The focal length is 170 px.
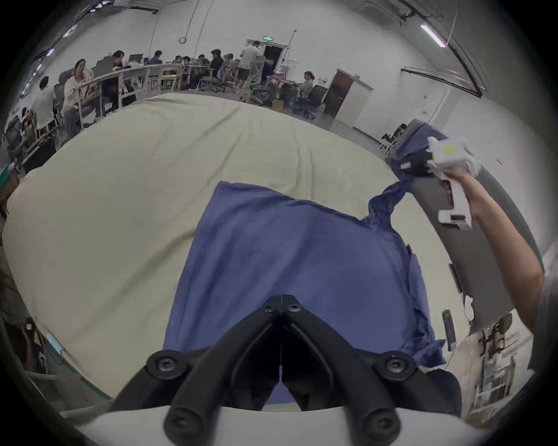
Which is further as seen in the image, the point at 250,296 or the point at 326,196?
the point at 326,196

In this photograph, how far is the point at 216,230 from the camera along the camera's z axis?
276 mm

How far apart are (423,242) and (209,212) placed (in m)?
0.80

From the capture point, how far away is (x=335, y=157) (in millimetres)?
714

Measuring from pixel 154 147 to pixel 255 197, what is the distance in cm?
35.8

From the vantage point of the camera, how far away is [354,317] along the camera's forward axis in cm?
24.4

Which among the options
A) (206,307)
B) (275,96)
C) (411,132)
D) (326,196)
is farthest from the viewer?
(275,96)

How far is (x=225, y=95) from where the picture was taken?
3.31 metres

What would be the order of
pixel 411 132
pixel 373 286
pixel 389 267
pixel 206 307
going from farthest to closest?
pixel 411 132, pixel 389 267, pixel 373 286, pixel 206 307

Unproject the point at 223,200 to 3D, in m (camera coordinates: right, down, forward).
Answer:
(-0.114, -0.047, 0.322)

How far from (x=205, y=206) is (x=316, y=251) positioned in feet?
0.77

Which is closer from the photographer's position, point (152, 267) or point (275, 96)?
point (152, 267)

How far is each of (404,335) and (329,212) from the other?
34.8 centimetres

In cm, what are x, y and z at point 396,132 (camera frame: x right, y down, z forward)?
(452.9, -352.0, 468.9)

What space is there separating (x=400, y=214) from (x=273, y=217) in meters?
0.61

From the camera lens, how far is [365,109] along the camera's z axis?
5.34 m

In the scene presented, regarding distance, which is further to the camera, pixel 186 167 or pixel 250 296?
pixel 186 167

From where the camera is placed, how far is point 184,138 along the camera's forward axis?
43.4 centimetres

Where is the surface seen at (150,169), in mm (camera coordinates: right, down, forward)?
(-314, -131, 310)

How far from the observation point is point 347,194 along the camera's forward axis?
51.4cm

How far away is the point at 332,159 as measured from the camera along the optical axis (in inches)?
27.02

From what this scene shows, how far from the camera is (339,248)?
1.104ft

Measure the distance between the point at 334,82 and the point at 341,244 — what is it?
737.1 centimetres
